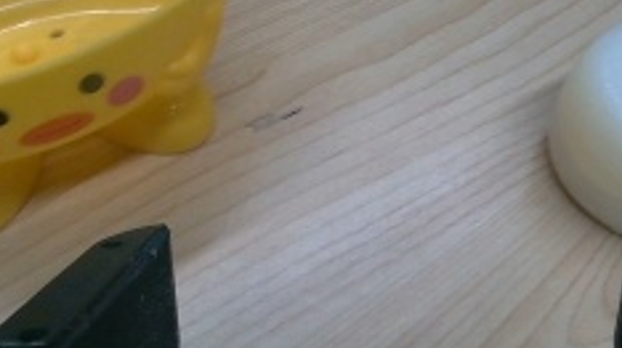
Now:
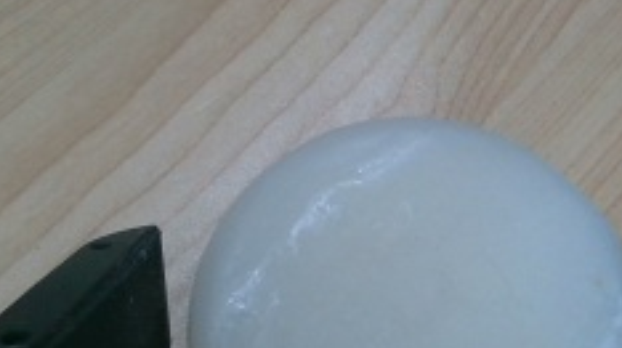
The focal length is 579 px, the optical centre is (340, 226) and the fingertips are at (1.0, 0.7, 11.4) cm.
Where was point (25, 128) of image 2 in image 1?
[413, 12]
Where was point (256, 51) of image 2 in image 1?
[553, 2]
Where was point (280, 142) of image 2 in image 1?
[569, 49]
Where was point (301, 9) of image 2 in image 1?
out of view
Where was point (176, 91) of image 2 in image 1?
[504, 12]
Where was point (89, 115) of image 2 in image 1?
[451, 13]
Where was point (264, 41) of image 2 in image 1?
out of view
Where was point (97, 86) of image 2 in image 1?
[455, 0]
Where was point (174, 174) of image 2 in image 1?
[505, 52]
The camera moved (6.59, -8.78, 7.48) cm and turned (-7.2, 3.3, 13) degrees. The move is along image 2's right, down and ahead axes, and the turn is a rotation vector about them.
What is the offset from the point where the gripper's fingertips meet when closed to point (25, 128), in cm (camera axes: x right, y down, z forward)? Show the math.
Match in image 1: (413, 12)
Lens distortion: small
With the camera's turn undone = (413, 12) rotated by (7.2, -3.3, -13) degrees = (322, -82)
Parallax in x = 322 - 25 = 297 px
Pixels from centre = 322 - 340 = -18 px
Depth = (focal length × move right - pixels from centre × move ahead) / parallax = (579 × 6.59 - (-18) × 7.48) / 297 = (3815.61 - (-134.64)) / 297 = 3950.25 / 297 = 13.3 cm
Right of the camera = (x - centre x) × depth / focal length = (25 - 340) × 13.3 / 579 = -7.2 cm
Down from the camera = (y - centre y) × depth / focal length = (128 - 226) × 13.3 / 579 = -2.3 cm
From the fingertips = (right, down, depth) - fingertips = (-7.2, -2.3, 13.3) - (1.0, 0.7, 11.4) = (-8.2, -3.0, 1.9) cm
Between the fingers? no
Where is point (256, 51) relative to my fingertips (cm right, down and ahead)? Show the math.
Match in image 1: (553, 2)
Lens distortion: small
With the camera's turn undone = (553, 2) rotated by (7.2, -3.3, -13) degrees = (462, -123)
Parallax in x = 462 - 256 = 206 px
Pixels from centre = 462 - 340 = 122 px
Depth = (focal length × move right - pixels from centre × move ahead) / parallax = (579 × 6.59 - 122 × 7.48) / 206 = (3815.61 - 912.56) / 206 = 2903.05 / 206 = 14.1 cm
Right of the camera = (x - centre x) × depth / focal length = (256 - 340) × 14.1 / 579 = -2.0 cm
Down from the camera = (y - centre y) × depth / focal length = (51 - 226) × 14.1 / 579 = -4.3 cm
From the fingertips = (right, down, depth) - fingertips = (-2.0, -4.3, 14.1) - (1.0, 0.7, 11.4) = (-3.0, -5.0, 2.7) cm
Between the fingers? no
